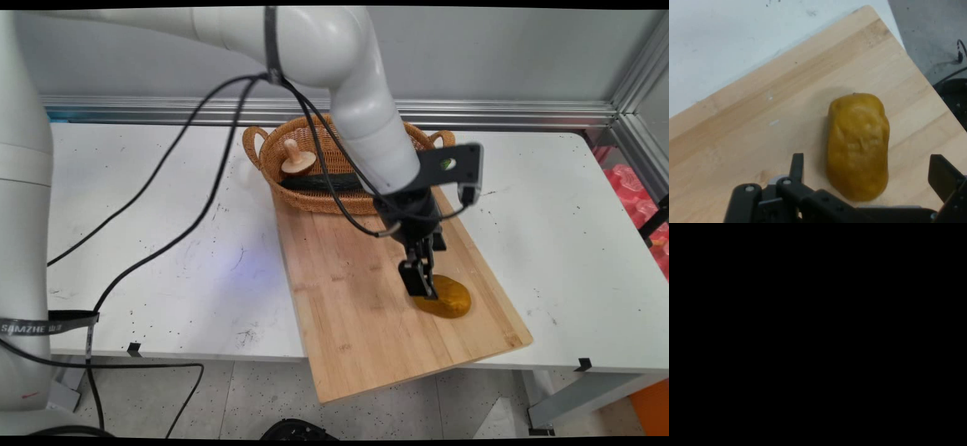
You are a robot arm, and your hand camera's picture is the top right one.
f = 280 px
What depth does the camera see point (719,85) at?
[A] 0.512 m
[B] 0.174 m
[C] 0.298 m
C
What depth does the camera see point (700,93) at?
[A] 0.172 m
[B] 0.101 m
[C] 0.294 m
C
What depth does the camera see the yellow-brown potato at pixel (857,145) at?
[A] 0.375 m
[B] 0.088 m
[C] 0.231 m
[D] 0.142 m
C
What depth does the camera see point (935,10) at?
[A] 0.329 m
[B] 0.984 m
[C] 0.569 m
B
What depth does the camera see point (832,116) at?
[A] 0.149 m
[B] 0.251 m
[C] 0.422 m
B
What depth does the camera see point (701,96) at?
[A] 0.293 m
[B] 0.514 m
A
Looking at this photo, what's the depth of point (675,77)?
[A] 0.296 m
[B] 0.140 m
A
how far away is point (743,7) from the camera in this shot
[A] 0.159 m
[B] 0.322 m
B
